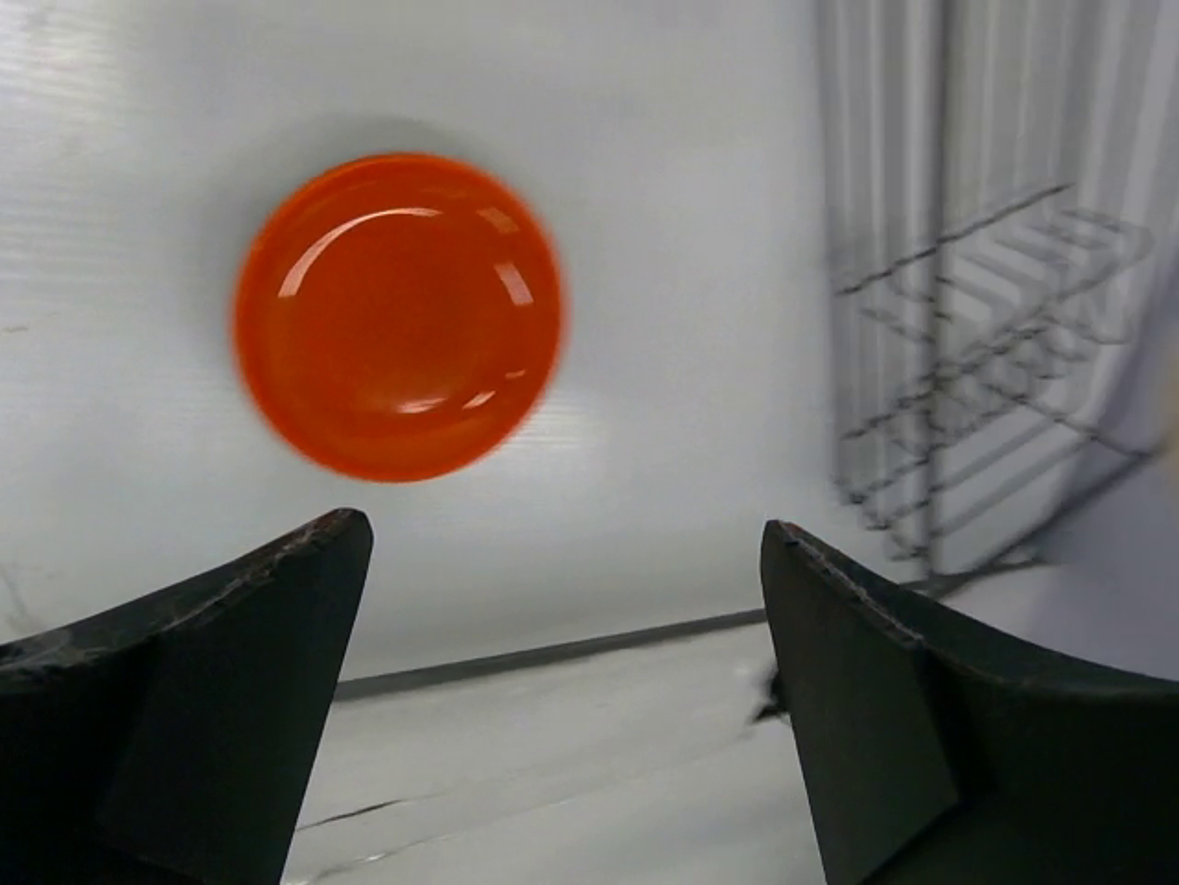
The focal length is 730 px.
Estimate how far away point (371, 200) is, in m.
0.302
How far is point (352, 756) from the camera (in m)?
0.434
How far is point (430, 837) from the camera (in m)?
0.503
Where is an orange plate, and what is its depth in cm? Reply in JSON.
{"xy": [398, 312], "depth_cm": 33.2}
